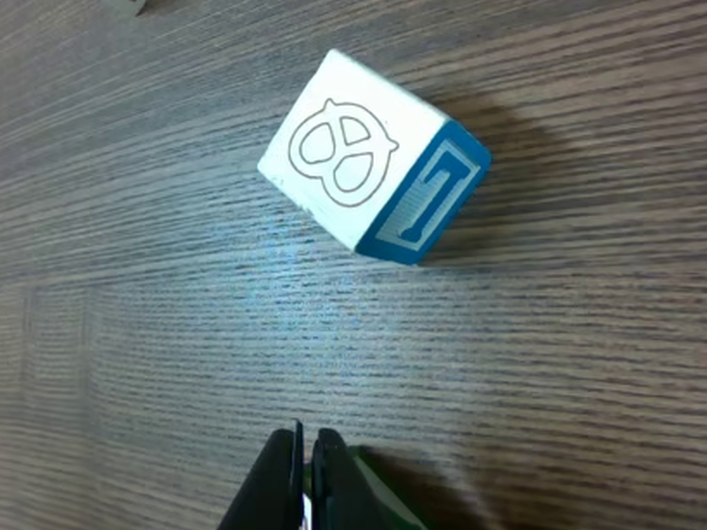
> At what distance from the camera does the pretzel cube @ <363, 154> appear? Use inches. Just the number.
4.1
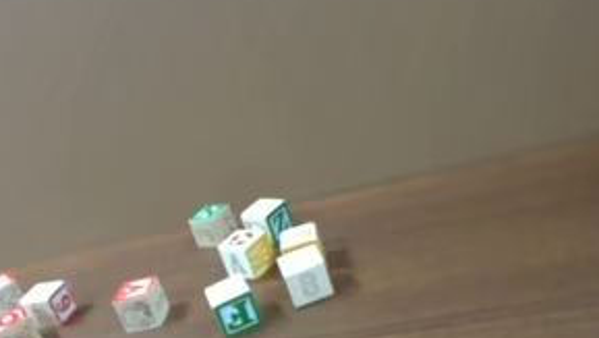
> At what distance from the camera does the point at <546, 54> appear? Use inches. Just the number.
22.1
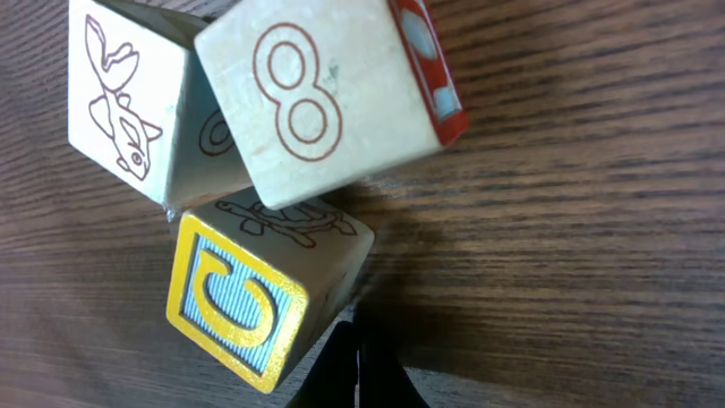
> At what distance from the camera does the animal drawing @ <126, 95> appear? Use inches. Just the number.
2.6
